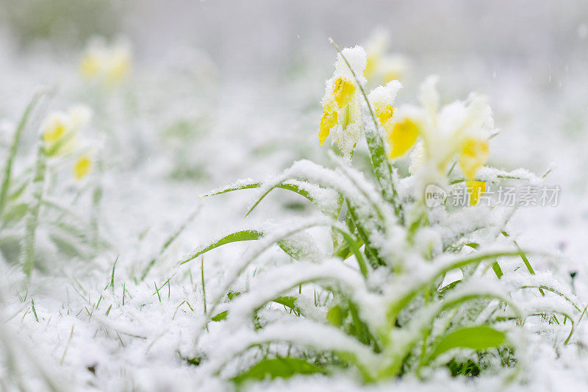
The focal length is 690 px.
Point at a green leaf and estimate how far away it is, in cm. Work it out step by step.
Location: (278, 369)
Opposite edges: (232, 379), (323, 368)
Size in pixels = √((323 - 232)² + (379 - 368)²) = 92 px
Physical size ≈ 6.2 cm
Distance from the camera = focal length × physical size / size in pixels = 690 × 6.2 / 92 = 46.5 cm
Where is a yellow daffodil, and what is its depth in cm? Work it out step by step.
Location: (343, 102)
Opposite edges: (342, 152), (350, 48)
Size in pixels = √((350 - 342)² + (152 - 48)²) = 104 px
Physical size ≈ 8.1 cm
Distance from the camera = focal length × physical size / size in pixels = 690 × 8.1 / 104 = 53.7 cm
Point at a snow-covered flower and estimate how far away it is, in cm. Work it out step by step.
Location: (443, 137)
Opposite edges: (395, 115), (487, 157)
Size in pixels = √((487 - 395)² + (157 - 115)²) = 101 px
Physical size ≈ 6.7 cm
Distance from the camera = focal length × physical size / size in pixels = 690 × 6.7 / 101 = 45.8 cm
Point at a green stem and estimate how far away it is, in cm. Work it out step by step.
Location: (34, 212)
Opposite edges: (26, 276), (41, 140)
Size in pixels = √((41 - 26)² + (276 - 140)²) = 137 px
Physical size ≈ 13.8 cm
Distance from the camera = focal length × physical size / size in pixels = 690 × 13.8 / 137 = 69.5 cm
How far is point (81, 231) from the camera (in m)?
0.832
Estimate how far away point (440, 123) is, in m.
0.460
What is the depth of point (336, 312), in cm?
50.9
